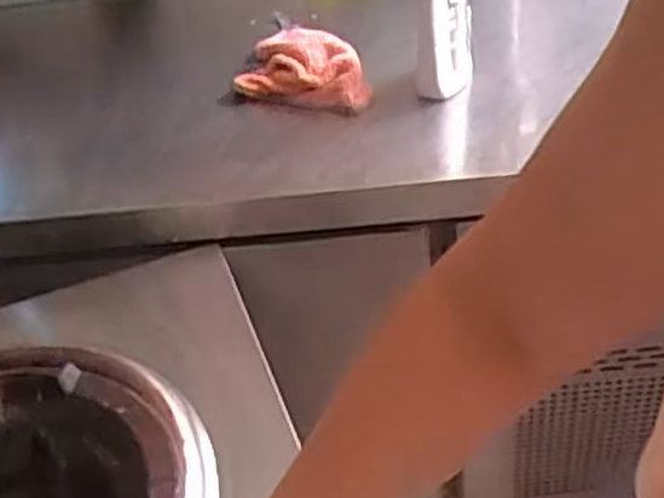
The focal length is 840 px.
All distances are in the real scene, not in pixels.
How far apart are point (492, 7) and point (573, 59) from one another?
0.551 feet

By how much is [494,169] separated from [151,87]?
0.413 m

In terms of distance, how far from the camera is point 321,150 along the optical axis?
2.672 ft

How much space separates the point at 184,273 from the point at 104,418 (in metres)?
0.197

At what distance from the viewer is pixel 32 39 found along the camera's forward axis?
3.426 feet

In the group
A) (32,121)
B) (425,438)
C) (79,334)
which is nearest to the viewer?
(425,438)

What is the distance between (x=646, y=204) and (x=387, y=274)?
596mm

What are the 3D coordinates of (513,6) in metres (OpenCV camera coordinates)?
(0.220, -0.293, 1.003)

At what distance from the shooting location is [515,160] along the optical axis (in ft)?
2.558

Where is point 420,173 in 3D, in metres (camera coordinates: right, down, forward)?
(0.083, -0.070, 0.777)

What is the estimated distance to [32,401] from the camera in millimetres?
663

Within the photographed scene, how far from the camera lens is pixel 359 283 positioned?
850 millimetres

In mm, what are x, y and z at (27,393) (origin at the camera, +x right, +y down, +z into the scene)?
(-236, 113, 663)

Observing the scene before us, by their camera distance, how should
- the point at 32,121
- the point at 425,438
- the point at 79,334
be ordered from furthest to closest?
the point at 32,121, the point at 79,334, the point at 425,438

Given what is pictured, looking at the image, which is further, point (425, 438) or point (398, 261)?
point (398, 261)

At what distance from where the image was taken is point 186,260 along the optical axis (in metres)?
0.807

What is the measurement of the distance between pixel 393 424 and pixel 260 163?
0.481 m

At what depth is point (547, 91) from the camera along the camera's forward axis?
850 mm

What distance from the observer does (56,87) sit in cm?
98.4

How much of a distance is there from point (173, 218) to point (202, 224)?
1.07 inches

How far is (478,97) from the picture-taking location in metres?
0.875
